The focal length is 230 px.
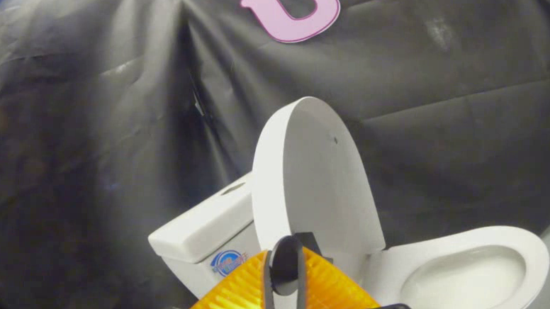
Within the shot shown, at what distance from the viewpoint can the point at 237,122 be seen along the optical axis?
0.748 metres

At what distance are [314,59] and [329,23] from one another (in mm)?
146

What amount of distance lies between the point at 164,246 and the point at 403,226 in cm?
73.8

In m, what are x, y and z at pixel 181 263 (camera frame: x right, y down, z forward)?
(-0.113, 0.144, 0.230)

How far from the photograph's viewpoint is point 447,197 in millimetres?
563

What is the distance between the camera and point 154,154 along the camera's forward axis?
56.3 centimetres

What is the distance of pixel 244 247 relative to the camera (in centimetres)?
26.7

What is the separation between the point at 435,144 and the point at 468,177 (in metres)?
0.163

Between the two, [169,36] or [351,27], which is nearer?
[351,27]

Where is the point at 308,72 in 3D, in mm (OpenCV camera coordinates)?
(103, -298, 689)

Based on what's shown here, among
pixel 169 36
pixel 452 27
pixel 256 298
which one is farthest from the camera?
pixel 169 36

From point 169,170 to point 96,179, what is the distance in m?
0.216

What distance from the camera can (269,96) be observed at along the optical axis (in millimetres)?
774

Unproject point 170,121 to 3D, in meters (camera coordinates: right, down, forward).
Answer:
(-0.301, -0.111, 0.618)

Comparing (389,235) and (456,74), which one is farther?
(389,235)

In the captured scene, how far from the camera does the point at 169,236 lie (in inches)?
8.96

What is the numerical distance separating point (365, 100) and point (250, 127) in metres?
0.376

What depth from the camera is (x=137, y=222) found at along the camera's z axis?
19.53 inches

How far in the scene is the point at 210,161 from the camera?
0.693m

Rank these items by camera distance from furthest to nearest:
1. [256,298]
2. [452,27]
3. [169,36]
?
[169,36], [452,27], [256,298]

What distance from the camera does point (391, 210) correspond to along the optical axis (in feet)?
2.235

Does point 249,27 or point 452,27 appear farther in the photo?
point 249,27

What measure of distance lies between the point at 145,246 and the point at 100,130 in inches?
14.98
